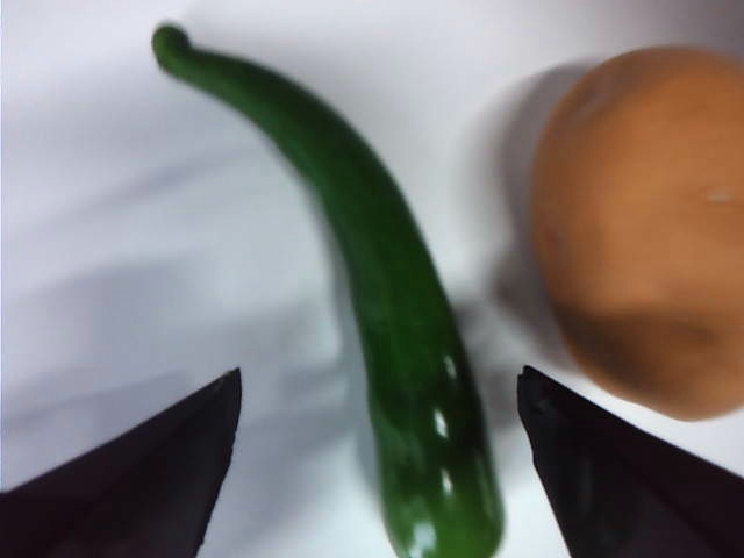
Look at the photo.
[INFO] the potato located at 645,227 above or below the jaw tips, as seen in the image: above
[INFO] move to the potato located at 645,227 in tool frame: right 5.6 cm; up 4.3 cm; back 0.6 cm
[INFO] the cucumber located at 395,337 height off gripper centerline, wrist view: up 1.3 cm
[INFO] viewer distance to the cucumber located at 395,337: 12.9 cm
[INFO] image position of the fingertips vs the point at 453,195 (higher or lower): lower
